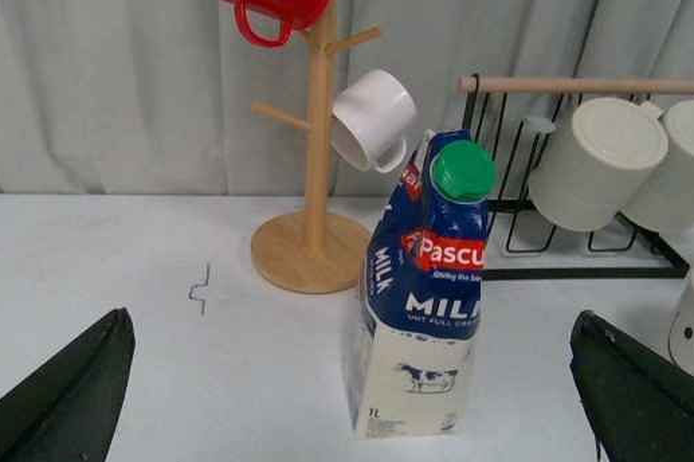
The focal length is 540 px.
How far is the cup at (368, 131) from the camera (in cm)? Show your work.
Actual size: about 8.9 cm
Opposite edges: (359, 168), (384, 72)
Size in the image = sqrt((384 - 359)^2 + (168 - 72)^2) = 99 px
Distance = focal length * actual size / size in the image = 540 * 8.9 / 99 = 48.5 cm
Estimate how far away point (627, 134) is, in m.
0.425
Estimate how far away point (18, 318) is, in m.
0.456
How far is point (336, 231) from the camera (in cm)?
55.2
